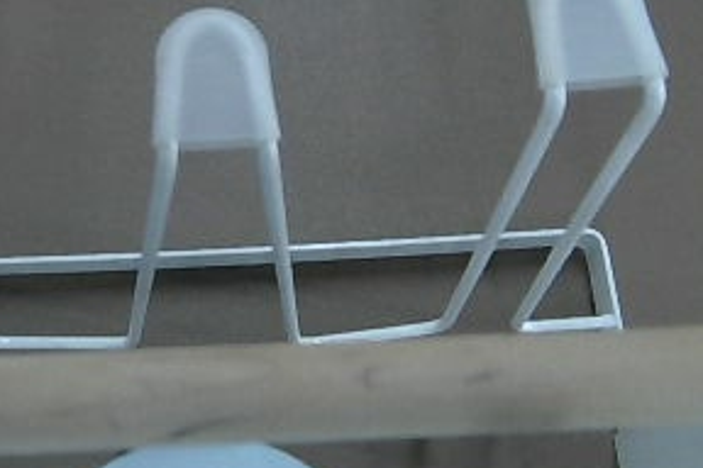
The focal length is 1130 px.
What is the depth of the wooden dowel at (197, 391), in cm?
15.1
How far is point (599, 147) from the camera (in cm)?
34.5
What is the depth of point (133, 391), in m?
0.151
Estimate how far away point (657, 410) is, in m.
0.152
